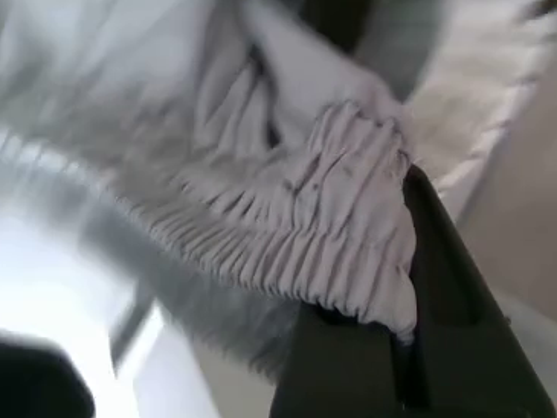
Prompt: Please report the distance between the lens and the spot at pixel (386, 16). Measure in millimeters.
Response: That's 593 mm.

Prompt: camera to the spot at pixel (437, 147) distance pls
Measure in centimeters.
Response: Around 44.6 cm.

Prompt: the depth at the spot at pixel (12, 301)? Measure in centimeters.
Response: It's roughly 77.0 cm from the lens.

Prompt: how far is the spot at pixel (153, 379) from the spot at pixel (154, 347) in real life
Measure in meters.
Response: Around 0.054 m.

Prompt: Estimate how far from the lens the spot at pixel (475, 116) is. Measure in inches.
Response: 16.8 in or so.

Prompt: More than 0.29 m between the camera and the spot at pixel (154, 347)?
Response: yes

